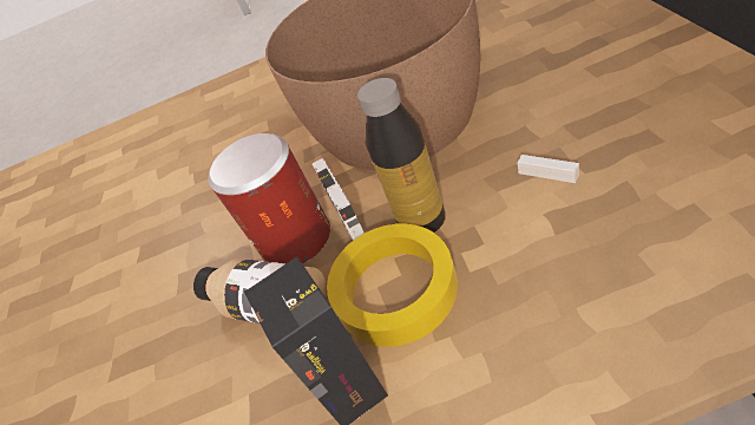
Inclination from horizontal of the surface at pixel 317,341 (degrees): 90
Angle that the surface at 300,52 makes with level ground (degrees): 86
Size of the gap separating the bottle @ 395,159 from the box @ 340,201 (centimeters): 3
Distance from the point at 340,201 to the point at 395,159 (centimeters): 7
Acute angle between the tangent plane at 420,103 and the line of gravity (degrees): 4
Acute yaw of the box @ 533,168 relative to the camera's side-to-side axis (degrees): 31
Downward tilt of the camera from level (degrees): 44
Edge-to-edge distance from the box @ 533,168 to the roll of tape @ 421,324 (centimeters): 11
